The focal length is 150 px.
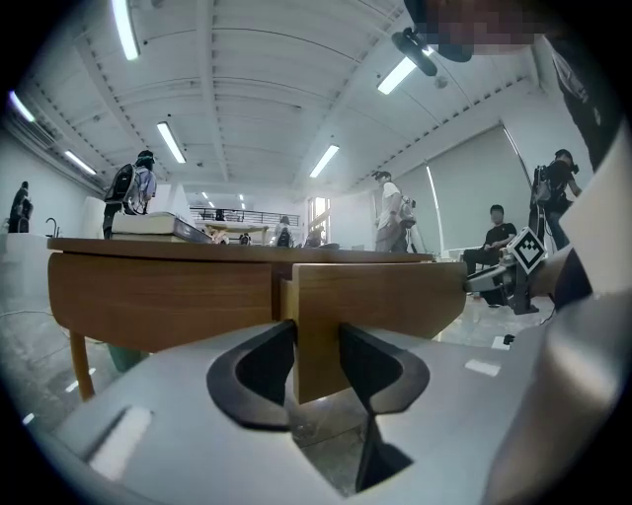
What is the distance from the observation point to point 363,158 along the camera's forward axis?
10.395ft

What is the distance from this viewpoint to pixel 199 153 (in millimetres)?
2540

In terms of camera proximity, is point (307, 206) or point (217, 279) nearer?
point (217, 279)

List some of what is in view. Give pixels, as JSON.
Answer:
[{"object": "panel", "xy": [385, 297]}]

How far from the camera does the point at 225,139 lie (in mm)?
2340

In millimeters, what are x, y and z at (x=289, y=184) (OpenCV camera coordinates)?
(-790, -2014, 4321)

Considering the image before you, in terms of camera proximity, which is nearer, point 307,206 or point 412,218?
point 412,218

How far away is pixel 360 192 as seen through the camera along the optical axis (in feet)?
14.221

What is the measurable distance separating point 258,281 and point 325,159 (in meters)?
3.250

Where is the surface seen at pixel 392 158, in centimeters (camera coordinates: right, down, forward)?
(187.6, -225.0, 305.5)

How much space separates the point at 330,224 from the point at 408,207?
4.412 m

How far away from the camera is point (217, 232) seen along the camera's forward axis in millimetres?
838

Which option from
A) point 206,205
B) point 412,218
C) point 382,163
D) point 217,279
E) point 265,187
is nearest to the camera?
point 217,279

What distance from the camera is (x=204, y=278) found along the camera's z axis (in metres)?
0.133

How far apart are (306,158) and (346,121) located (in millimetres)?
1303

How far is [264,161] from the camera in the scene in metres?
3.231

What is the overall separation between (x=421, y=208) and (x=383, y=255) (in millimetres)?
3452

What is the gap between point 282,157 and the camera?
3.151 m
